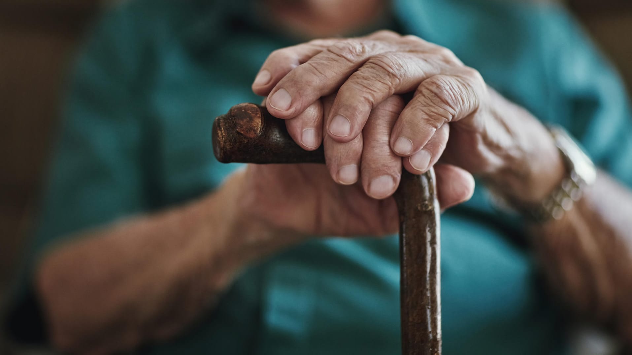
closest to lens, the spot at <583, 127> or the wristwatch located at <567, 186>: wristwatch located at <567, 186>
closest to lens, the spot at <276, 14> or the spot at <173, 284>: spot at <173, 284>
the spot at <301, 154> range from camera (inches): 18
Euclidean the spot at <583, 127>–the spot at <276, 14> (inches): 13
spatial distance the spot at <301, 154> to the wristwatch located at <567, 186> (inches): 11
